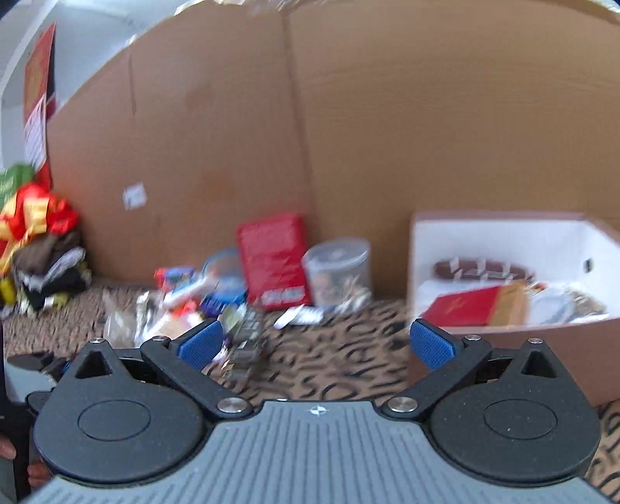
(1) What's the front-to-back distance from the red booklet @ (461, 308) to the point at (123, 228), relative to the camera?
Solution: Estimated 327 mm.
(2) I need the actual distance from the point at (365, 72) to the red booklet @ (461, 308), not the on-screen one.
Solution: roughly 320 mm
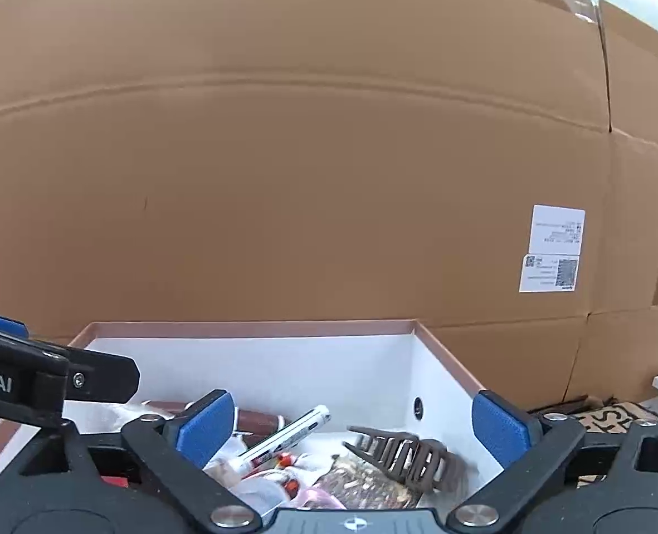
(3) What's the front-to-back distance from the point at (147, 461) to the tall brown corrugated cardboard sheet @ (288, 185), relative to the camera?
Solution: Estimated 268 mm.
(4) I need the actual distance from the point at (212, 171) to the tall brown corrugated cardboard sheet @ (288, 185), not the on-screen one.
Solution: roughly 64 mm
